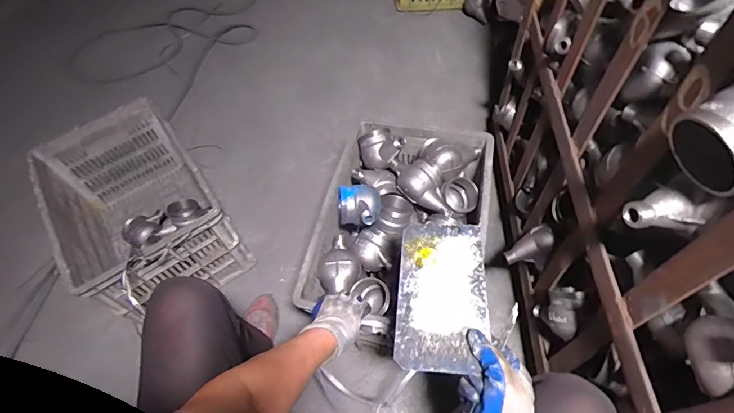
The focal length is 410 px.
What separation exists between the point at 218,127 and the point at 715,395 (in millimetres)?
1340

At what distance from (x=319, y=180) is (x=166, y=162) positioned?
452mm

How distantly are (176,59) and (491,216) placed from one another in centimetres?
129.0

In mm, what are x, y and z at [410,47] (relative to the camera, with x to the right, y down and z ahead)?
(161, -586, 1506)

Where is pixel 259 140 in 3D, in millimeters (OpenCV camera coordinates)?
(-348, -215, 1325)

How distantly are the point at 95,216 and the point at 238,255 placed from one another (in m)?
0.411

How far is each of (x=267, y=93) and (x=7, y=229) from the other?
932mm

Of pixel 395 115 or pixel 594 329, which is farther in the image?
pixel 395 115

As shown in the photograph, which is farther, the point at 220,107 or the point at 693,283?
the point at 220,107

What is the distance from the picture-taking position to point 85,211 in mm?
1043

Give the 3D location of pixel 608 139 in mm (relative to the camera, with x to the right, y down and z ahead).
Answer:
(358, -99, 607)

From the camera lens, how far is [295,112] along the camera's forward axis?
1368 mm

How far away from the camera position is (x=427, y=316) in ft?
1.767

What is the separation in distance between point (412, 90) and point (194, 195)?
0.778 metres

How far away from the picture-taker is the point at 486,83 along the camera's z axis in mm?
1360

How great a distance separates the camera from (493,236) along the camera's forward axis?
107.9 cm

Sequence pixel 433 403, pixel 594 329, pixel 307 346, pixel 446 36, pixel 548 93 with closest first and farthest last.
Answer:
pixel 307 346 < pixel 594 329 < pixel 548 93 < pixel 433 403 < pixel 446 36

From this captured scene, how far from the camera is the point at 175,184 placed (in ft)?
3.938

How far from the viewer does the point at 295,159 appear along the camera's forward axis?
1.236 m

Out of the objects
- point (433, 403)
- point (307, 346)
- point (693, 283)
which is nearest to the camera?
point (693, 283)

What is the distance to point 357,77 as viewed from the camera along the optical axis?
56.36 inches

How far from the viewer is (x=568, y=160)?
64.2 cm

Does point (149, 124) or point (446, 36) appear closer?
point (149, 124)
